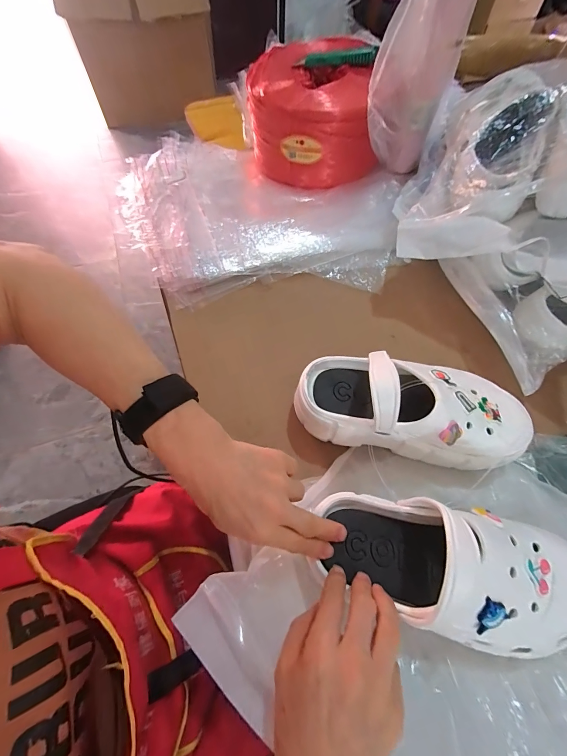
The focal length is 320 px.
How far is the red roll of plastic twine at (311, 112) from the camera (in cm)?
59.2
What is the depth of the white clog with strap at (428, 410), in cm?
34.3
